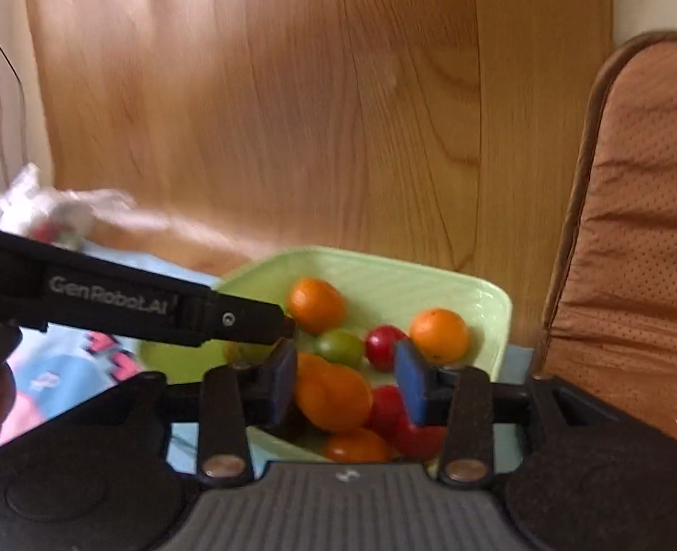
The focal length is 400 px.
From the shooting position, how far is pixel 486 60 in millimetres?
228

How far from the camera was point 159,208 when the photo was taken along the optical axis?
452 mm

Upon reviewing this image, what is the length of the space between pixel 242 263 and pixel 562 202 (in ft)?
0.957

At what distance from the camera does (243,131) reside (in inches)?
13.61

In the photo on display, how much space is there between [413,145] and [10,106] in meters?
0.767

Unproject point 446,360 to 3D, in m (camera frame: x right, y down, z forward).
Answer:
(0.065, 0.052, 0.239)

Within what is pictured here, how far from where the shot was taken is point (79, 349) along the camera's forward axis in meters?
0.265

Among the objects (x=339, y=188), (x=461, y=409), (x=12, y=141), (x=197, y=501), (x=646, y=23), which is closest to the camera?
(x=197, y=501)

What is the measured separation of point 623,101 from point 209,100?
0.341 meters

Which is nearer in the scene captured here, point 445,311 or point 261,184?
point 445,311

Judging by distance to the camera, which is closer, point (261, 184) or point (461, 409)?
point (461, 409)

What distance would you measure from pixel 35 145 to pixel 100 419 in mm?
767

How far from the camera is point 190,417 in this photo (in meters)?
0.087

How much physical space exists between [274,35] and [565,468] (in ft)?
1.072

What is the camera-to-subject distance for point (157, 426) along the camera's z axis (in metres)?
0.072

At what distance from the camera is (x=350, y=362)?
0.235 meters

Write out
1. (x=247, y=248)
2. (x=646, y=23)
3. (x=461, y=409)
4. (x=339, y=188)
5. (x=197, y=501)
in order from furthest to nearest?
(x=247, y=248) > (x=339, y=188) > (x=646, y=23) > (x=461, y=409) > (x=197, y=501)

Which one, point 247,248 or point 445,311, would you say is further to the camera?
point 247,248

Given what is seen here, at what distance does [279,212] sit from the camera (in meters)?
0.376

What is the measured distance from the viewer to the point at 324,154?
32.4cm

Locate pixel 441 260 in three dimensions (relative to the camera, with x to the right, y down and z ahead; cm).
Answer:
(8.3, -1.2, 32.4)

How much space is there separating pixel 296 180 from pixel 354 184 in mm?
55

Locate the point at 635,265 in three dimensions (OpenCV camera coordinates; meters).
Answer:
(0.203, -0.004, 0.227)
